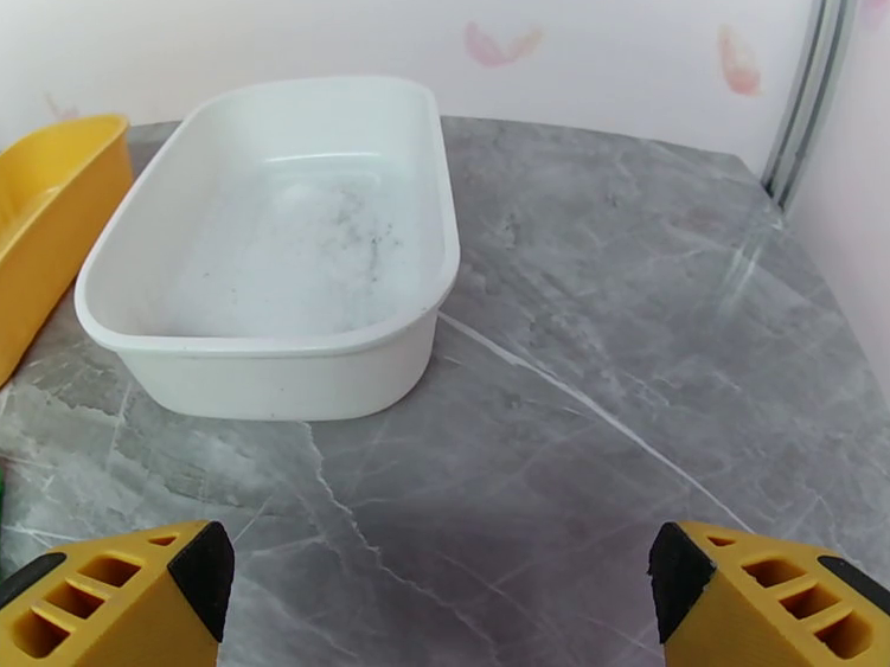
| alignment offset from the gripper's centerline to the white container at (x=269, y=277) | 9.4 centimetres to the left / 2.1 centimetres down |
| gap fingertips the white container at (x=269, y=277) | 20.8 centimetres |
